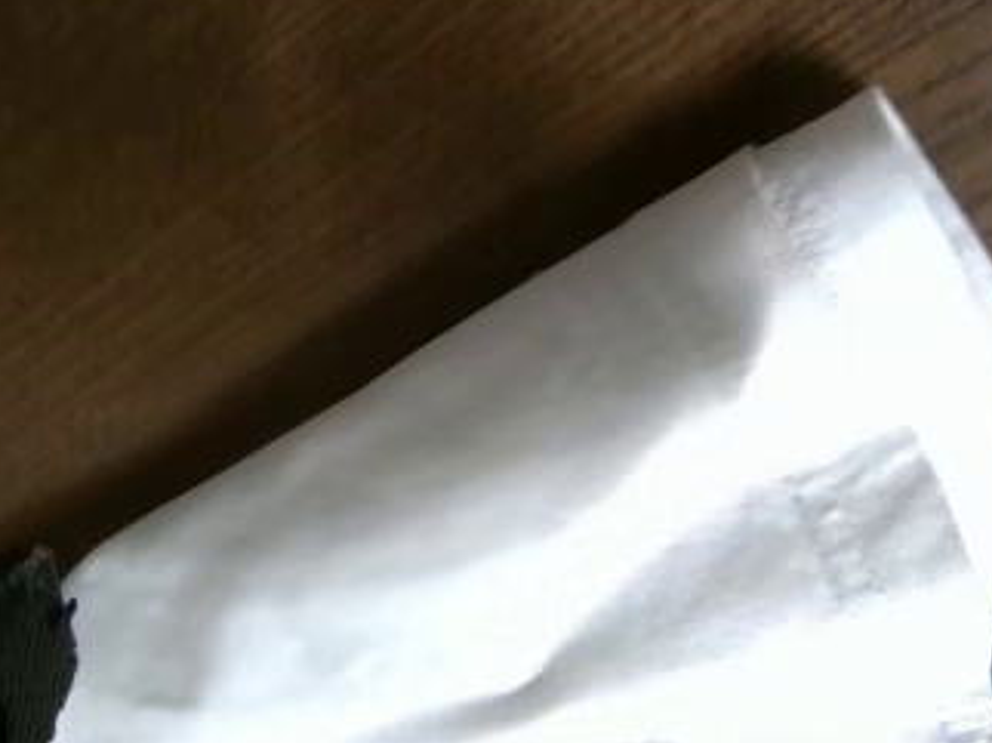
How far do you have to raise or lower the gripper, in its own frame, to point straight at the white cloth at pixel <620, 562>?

39 millimeters down

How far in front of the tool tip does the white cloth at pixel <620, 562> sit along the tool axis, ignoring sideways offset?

49 millimeters

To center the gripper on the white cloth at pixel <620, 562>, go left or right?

right

